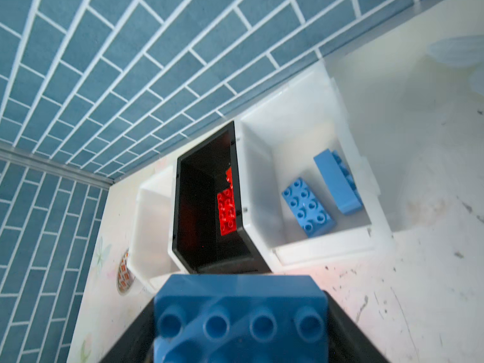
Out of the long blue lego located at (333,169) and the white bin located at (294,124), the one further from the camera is the white bin.
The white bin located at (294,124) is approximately 4.7 inches in width.
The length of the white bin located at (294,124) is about 7.2 inches.
